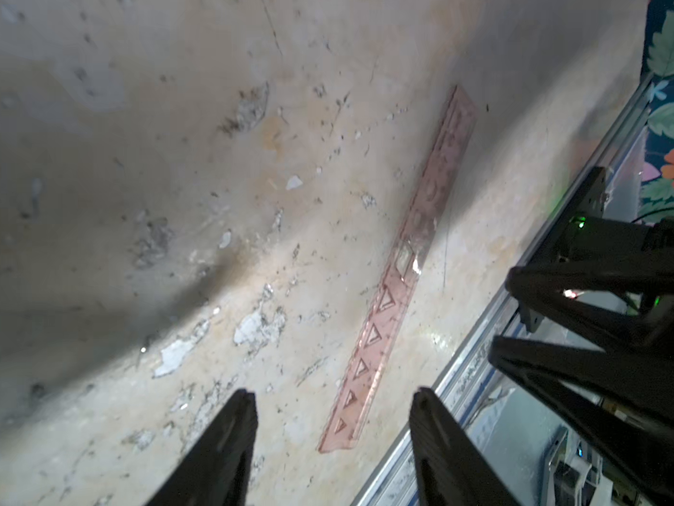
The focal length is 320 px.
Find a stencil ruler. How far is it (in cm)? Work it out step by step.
Pixel: (428, 203)
Edge pixels: (335, 449), (467, 96)
Span in the image = sqrt((467 - 335)**2 + (449 - 96)**2) = 377 px
Real span ~ 21.3 cm
Depth = focal length * real span / span in the image = 320 * 21.3 / 377 = 18.1 cm
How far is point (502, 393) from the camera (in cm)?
33.6
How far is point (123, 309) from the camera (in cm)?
10.4
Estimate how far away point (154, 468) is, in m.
0.120
